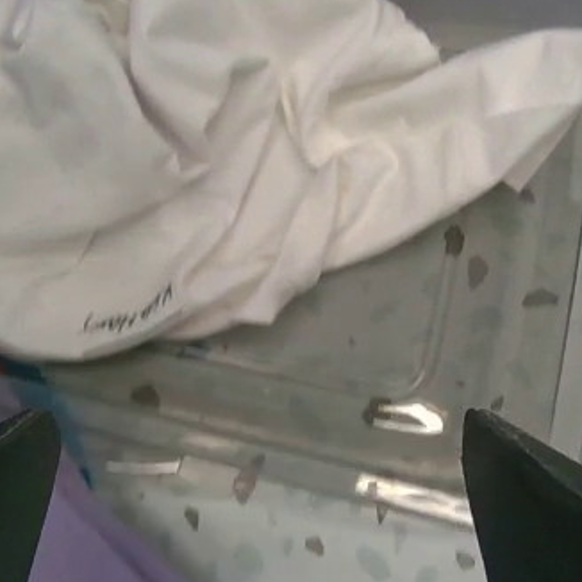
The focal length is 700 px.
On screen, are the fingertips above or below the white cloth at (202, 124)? Below.
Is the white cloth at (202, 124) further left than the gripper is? Yes.
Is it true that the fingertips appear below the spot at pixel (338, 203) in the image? Yes.
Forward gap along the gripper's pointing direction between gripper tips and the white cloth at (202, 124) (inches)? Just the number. 9.7
